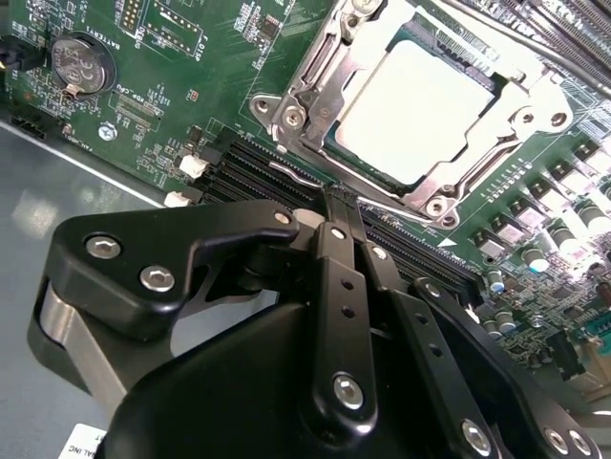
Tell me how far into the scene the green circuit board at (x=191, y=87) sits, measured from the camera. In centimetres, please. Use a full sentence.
The green circuit board at (x=191, y=87) is at a depth of 14.6 centimetres.

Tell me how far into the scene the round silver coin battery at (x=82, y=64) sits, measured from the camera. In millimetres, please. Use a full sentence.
Along the camera's viewing axis, the round silver coin battery at (x=82, y=64) is 140 millimetres out.

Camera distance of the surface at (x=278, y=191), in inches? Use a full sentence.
The camera sees the surface at (x=278, y=191) at a depth of 6.5 inches.

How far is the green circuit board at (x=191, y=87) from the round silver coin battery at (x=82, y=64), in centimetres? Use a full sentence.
The real-world distance between the green circuit board at (x=191, y=87) and the round silver coin battery at (x=82, y=64) is approximately 4.0 centimetres.

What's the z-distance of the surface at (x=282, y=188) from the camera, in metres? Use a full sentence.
Seen from the camera, the surface at (x=282, y=188) lies at a depth of 0.164 metres.

